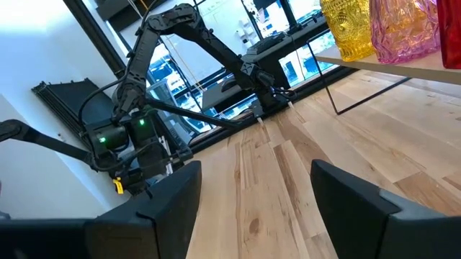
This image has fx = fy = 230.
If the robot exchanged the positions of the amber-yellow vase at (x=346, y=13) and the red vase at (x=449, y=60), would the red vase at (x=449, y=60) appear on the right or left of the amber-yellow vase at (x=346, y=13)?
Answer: left
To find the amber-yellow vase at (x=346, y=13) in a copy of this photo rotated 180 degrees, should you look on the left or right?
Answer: left
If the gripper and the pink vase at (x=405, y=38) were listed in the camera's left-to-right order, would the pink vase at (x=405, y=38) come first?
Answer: no
